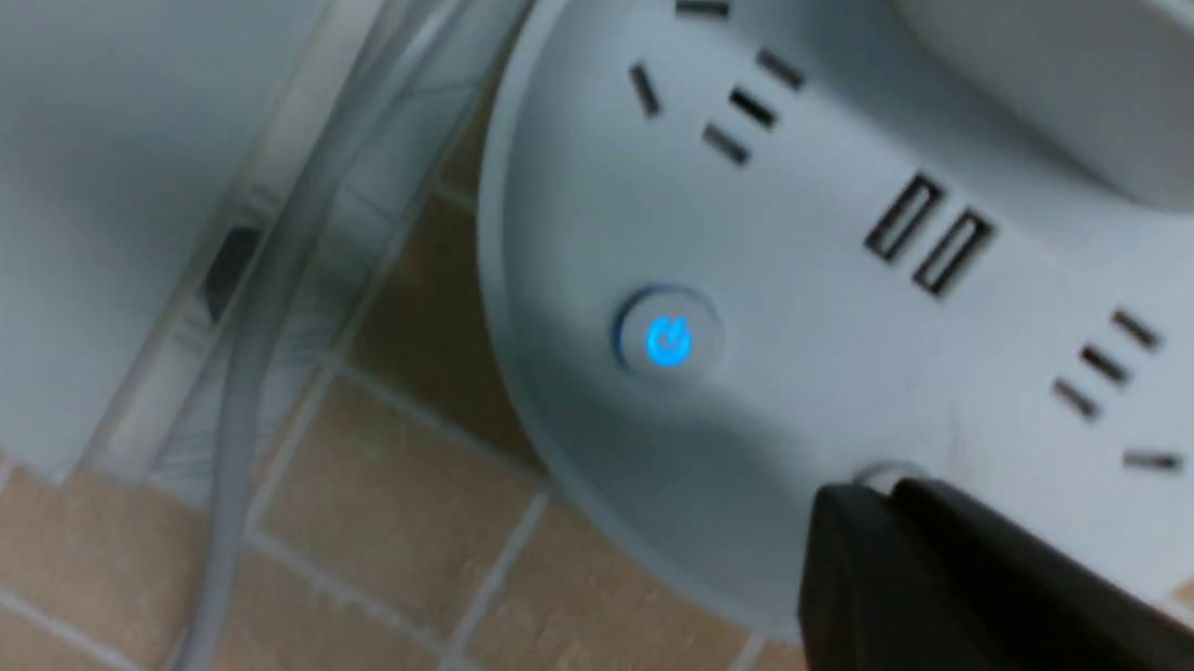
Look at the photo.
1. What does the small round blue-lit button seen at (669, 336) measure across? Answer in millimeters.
Approx. 16 mm.
